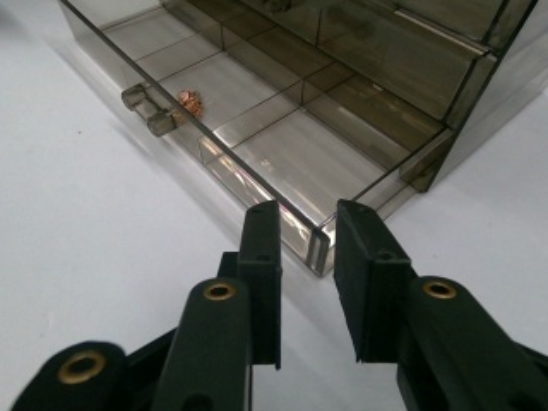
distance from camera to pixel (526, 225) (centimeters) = 16.8
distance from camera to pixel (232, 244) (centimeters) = 15.8
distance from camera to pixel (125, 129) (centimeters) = 19.8
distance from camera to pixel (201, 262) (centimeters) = 15.2
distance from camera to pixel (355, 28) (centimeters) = 15.7
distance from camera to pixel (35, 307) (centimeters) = 13.9
